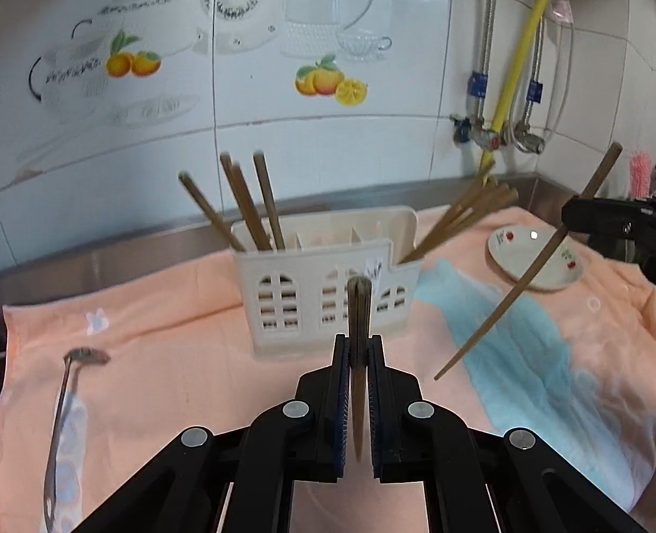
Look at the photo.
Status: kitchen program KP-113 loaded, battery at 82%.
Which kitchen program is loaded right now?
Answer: KP-113
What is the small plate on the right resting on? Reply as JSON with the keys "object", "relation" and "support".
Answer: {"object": "small plate", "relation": "on", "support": "peach-coloured cloth"}
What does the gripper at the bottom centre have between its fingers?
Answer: Wooden chopsticks
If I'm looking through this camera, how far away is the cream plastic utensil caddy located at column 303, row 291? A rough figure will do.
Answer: 31 cm
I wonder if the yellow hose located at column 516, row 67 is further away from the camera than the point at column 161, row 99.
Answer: yes
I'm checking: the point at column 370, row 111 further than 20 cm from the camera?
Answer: yes
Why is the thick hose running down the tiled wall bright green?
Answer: It's yellow, not green.
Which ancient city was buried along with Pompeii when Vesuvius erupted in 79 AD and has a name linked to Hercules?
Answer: Herculaneum
